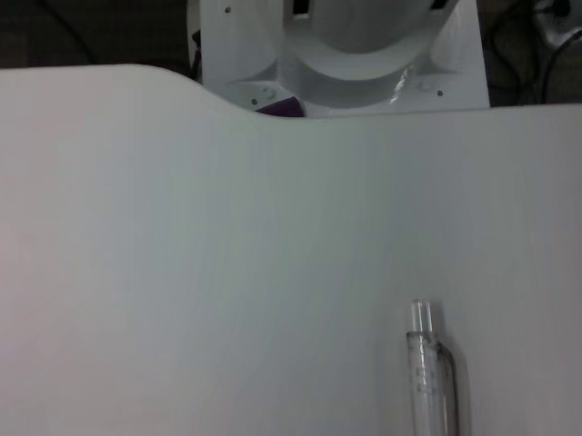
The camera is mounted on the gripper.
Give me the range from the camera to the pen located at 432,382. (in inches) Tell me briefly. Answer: The distance between the lens and the pen located at 432,382 is 7.7 in.
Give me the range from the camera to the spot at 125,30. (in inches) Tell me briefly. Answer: The distance between the lens and the spot at 125,30 is 40.9 in.
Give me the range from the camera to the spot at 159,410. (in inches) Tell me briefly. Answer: The distance between the lens and the spot at 159,410 is 7.5 in.
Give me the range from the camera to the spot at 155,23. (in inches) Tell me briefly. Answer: The distance between the lens and the spot at 155,23 is 41.1 in.
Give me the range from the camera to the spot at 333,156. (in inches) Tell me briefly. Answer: The distance between the lens and the spot at 333,156 is 8.4 in.
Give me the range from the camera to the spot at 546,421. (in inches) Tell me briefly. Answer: The distance between the lens and the spot at 546,421 is 7.8 in.
